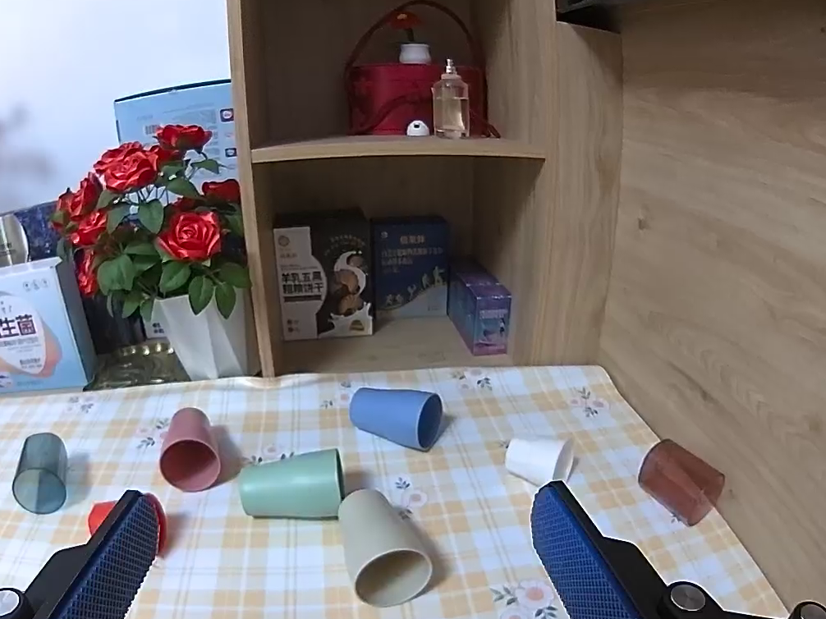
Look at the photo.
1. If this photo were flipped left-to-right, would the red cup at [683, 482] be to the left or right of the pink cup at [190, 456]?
left
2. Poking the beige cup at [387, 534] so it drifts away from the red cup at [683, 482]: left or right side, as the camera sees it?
right
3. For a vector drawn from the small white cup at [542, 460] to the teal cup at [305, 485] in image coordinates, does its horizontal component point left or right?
left
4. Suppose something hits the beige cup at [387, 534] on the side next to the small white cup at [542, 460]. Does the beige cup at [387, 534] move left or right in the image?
left
